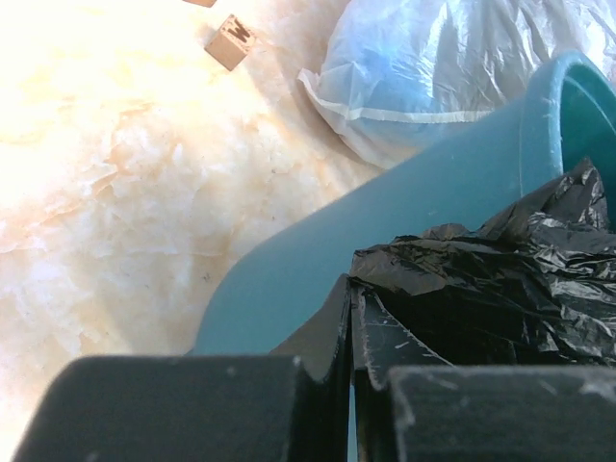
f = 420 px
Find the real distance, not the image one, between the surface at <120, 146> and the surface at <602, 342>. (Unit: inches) 13 in
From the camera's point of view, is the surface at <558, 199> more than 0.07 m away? yes
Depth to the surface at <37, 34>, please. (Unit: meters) 0.31 m
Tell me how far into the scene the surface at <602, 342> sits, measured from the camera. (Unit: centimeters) 10 cm
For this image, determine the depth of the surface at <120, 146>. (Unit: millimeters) 320 mm
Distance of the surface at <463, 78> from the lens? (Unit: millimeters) 353 mm
